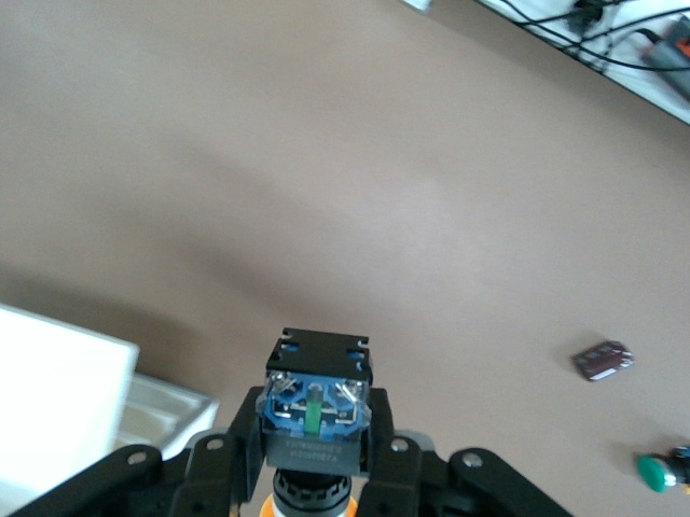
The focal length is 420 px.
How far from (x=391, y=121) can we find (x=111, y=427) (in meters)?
0.411

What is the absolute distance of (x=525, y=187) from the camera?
1.596 feet

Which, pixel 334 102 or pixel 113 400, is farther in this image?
pixel 334 102

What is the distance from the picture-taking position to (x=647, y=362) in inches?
19.24

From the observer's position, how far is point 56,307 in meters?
0.517

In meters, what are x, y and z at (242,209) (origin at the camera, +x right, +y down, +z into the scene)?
(-0.127, -0.061, 0.502)

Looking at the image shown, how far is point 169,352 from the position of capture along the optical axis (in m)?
0.513

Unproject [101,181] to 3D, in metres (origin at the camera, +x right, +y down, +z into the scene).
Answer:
(-0.302, -0.097, 0.508)

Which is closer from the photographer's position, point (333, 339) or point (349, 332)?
point (333, 339)

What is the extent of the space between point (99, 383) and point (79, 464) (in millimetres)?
70

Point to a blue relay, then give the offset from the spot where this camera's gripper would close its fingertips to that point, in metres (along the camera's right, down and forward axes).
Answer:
(314, 415), offset (0.000, -0.011, -0.032)

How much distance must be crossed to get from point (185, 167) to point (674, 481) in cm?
66.7

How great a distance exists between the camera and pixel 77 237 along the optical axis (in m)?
0.512

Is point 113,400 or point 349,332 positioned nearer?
point 113,400

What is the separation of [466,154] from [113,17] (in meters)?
0.455

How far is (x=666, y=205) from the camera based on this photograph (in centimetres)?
48.0

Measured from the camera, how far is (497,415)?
499 millimetres

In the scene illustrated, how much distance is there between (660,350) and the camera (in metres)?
0.487
